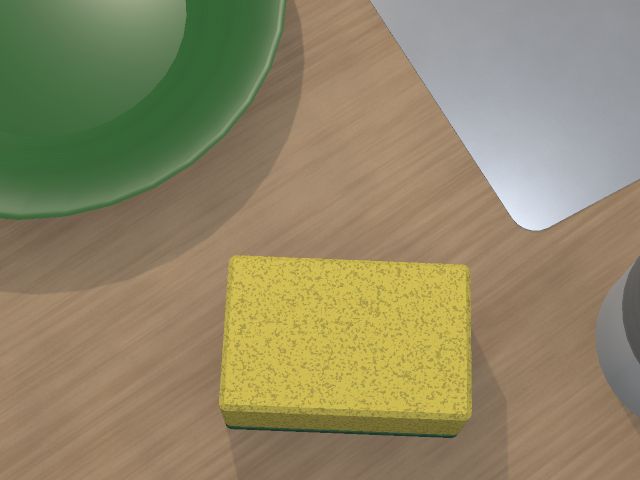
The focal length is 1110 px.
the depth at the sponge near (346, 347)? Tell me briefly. From where the picture was taken, the sponge near (346, 347) is about 40.9cm away.
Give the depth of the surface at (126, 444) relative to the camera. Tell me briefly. Measured from the camera, the surface at (126, 444) is 43.4cm away.
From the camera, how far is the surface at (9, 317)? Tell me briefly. Looking through the camera, the surface at (9, 317) is about 45.1cm away.
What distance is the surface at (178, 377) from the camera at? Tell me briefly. The surface at (178, 377) appears at a camera distance of 44.4cm.
